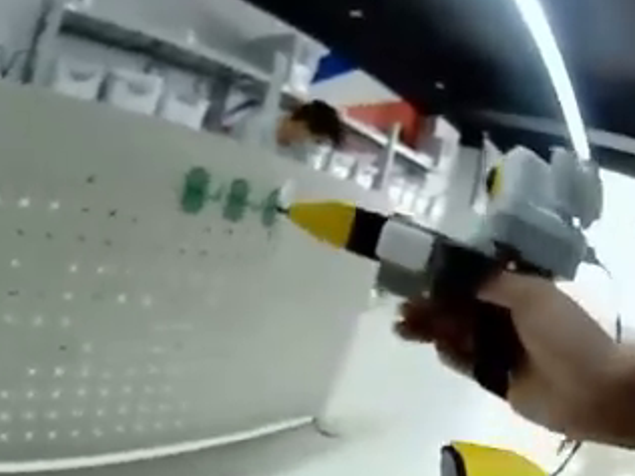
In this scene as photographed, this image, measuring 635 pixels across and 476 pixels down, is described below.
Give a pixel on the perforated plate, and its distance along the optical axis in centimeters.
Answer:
(35,290), 29.3 centimeters

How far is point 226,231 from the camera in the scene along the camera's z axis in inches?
16.74

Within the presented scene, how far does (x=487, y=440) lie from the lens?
0.751 metres

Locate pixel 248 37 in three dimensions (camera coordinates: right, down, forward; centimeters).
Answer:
(-49.1, -166.5, 324.0)

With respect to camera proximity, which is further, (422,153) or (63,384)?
(422,153)

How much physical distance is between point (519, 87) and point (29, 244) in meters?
4.678

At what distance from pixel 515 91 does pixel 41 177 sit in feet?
15.510

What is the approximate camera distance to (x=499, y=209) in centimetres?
22.9

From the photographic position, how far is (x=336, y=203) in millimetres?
254

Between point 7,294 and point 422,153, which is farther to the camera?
point 422,153

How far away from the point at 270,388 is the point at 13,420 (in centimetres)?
33.6

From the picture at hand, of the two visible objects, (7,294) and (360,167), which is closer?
(7,294)

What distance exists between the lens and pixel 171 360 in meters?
0.418

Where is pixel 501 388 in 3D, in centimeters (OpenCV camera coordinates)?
(12.1, 9.0, 24.1)

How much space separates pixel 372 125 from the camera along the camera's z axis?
15.107 ft

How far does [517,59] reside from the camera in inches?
135.30

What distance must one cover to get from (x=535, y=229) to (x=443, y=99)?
495.2 cm

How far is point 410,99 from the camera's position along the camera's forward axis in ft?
15.870
